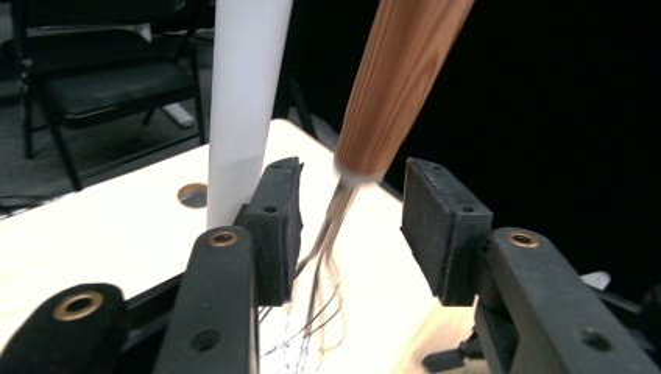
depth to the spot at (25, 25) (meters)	0.691
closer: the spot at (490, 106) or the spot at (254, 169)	spot at (254, 169)
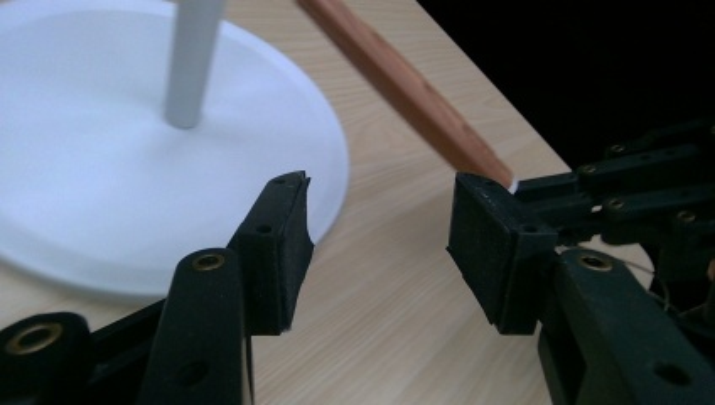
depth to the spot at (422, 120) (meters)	0.154
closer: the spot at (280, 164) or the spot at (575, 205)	spot at (575, 205)
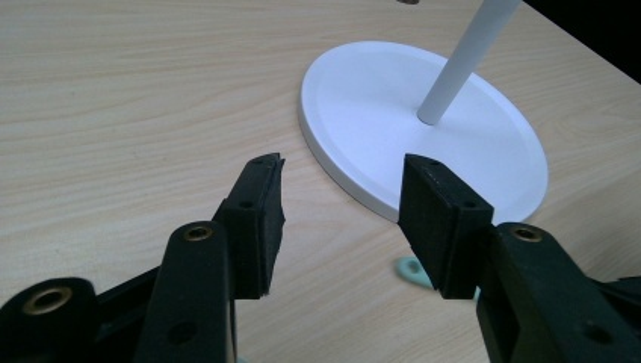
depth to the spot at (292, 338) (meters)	0.158
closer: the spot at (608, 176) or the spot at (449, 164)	spot at (449, 164)
